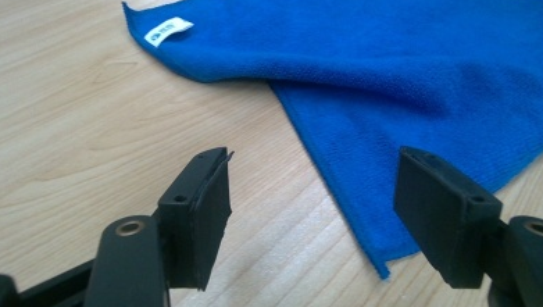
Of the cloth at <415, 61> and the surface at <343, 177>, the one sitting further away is the cloth at <415, 61>.
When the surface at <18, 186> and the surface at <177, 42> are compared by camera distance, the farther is the surface at <177, 42>.
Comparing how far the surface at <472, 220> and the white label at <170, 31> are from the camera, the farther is the white label at <170, 31>.
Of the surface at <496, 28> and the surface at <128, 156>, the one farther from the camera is the surface at <496, 28>.
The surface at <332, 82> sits 19.2 cm from the camera.
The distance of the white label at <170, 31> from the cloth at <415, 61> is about 17.8 cm.
